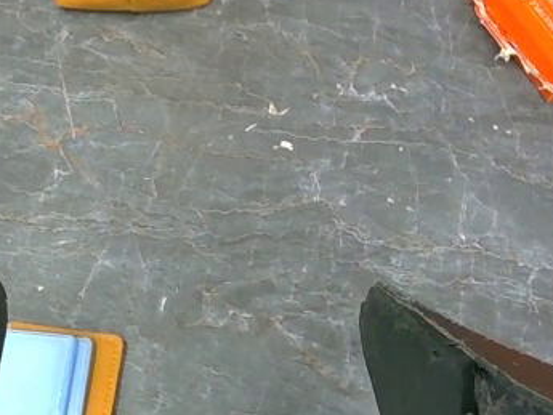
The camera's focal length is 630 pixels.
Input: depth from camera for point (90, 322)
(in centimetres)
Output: Approx. 30.8 cm.
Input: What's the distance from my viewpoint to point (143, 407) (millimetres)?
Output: Approx. 292 mm.
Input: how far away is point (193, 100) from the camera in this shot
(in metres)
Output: Approx. 0.371 m.
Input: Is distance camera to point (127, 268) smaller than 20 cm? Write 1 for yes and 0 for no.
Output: 0
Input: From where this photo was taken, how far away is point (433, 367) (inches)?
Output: Approx. 4.4 in.
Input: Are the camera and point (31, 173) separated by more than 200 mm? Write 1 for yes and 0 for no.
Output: 1
